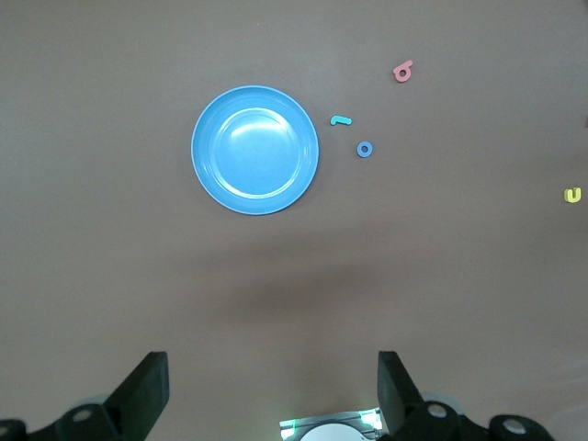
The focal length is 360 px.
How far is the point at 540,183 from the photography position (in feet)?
1.962

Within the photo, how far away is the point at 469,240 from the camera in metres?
0.613

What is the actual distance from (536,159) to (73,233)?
78.3cm

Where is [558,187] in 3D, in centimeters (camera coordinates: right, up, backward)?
(44.5, 6.2, -60.0)

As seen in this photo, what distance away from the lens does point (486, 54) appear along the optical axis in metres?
0.557

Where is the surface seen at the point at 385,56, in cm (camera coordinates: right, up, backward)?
(13.8, 26.3, -55.3)

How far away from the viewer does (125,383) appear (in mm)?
122

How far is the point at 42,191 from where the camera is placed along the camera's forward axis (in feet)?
1.894

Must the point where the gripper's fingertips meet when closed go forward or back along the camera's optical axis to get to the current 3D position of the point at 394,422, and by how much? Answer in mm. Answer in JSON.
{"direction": "back", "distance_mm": 41}

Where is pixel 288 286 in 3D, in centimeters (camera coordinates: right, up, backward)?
(-1.5, -10.7, -61.9)

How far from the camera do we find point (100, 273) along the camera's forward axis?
607 millimetres

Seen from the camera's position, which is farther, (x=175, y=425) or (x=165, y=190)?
(x=175, y=425)

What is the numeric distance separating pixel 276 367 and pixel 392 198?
365 millimetres

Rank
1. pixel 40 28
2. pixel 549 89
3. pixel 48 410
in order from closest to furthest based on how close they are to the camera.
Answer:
pixel 40 28, pixel 549 89, pixel 48 410

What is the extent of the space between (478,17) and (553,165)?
272 millimetres

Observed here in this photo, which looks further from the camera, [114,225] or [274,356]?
[274,356]

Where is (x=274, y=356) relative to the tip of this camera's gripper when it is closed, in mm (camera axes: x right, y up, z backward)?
(-31, -177, -479)

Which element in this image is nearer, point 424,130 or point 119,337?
point 424,130

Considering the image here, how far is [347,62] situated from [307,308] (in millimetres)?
413

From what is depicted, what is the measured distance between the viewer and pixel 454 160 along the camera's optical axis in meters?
0.587

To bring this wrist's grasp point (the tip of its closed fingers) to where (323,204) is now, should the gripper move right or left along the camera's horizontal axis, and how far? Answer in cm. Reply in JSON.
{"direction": "right", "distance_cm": 5.5}

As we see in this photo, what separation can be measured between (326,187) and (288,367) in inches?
13.14

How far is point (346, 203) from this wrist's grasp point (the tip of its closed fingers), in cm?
45.2

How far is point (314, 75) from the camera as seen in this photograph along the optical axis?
557 millimetres

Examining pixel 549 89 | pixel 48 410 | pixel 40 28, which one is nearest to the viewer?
pixel 40 28

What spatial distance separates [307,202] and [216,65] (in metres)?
0.257

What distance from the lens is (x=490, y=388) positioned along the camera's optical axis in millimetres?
669
